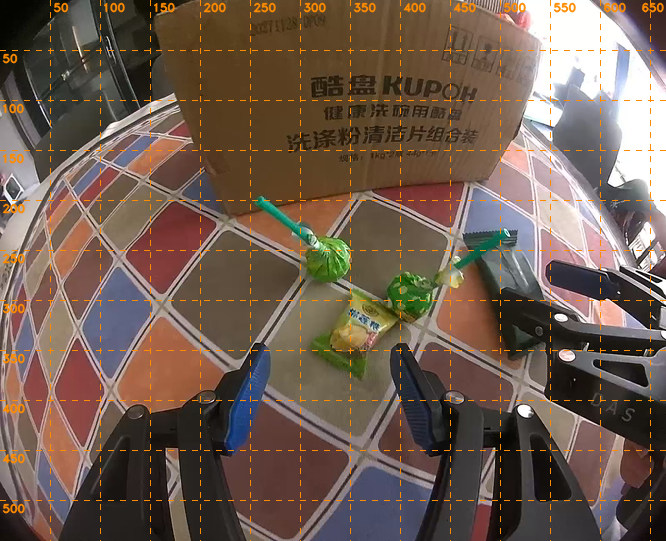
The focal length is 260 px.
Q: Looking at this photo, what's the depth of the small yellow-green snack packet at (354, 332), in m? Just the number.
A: 0.121
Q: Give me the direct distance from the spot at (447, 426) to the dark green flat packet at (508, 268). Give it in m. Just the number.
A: 0.124
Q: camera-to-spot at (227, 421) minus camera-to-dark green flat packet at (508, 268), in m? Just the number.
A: -0.073
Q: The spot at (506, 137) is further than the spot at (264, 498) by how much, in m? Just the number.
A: 0.045
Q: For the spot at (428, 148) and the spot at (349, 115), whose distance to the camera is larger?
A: spot at (428, 148)
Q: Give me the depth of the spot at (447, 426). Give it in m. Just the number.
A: 0.064
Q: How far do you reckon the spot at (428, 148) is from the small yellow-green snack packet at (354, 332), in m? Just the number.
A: 0.132
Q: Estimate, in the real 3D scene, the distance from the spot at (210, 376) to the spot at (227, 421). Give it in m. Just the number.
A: 0.069
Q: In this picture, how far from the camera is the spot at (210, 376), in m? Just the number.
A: 0.125
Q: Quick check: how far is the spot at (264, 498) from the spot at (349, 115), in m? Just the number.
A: 0.209
